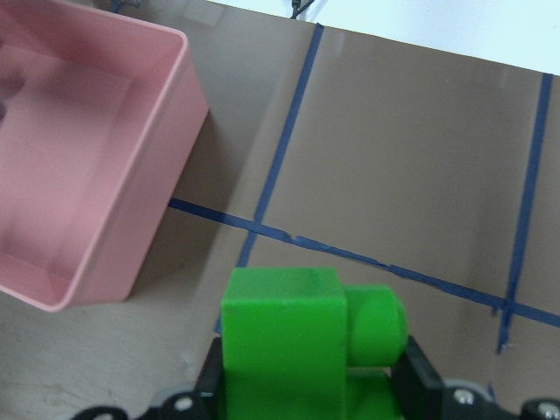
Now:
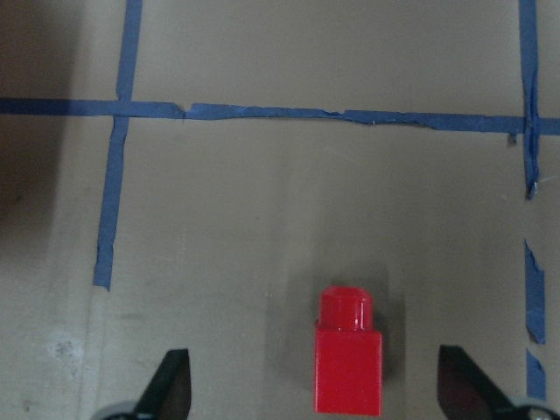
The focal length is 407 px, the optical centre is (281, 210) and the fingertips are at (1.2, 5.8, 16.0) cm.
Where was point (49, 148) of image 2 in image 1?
[206, 240]
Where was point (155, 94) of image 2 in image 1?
[276, 223]
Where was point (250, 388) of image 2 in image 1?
out of view
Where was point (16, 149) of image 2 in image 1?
[187, 235]
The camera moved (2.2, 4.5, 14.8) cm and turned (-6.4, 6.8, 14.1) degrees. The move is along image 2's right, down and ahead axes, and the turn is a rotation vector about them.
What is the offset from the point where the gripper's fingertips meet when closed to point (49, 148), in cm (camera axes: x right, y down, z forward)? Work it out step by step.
Match in image 1: (206, 240)
Lens distortion: small
Corrected for the turn = (206, 240) rotated by (6.4, -6.8, -14.1) degrees = (160, 219)
Parallax in x = 160 - 49 = 111 px
Pixels from centre = 160 - 281 = -121 px
Depth = (focal length * move right - pixels from centre * move ahead) / parallax = (407 * 2.2 - (-121) * 14.8) / 111 = (895.4 - (-1790.8)) / 111 = 2686.2 / 111 = 24.2 cm
Right of the camera = (x - centre x) * depth / focal length = (49 - 281) * 24.2 / 407 = -13.8 cm
Down from the camera = (y - centre y) * depth / focal length = (148 - 210) * 24.2 / 407 = -3.7 cm
Offset = (right, down, depth) - fingertips = (-13.8, -3.7, 24.2) - (1.2, 5.8, 16.0) = (-15.0, -9.5, 8.2) cm
Is that point where the fingertips would close? no
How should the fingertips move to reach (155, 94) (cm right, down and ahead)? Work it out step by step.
Match in image 1: (276, 223)
Lens distortion: small
Corrected for the turn = (276, 223) rotated by (6.4, -6.8, -14.1) degrees = (226, 185)
Parallax in y = 185 - 94 = 91 px
Pixels from centre = 185 - 210 = -25 px
Depth = (focal length * move down - pixels from centre * move ahead) / parallax = (407 * 4.5 - (-25) * 14.8) / 91 = (1831.5 - (-370)) / 91 = 2201.5 / 91 = 24.2 cm
Right of the camera = (x - centre x) * depth / focal length = (155 - 281) * 24.2 / 407 = -7.5 cm
Down from the camera = (y - centre y) * depth / focal length = (94 - 210) * 24.2 / 407 = -6.9 cm
Offset = (right, down, depth) - fingertips = (-7.5, -6.9, 24.2) - (1.2, 5.8, 16.0) = (-8.7, -12.7, 8.2) cm
Is that point where the fingertips would close? no
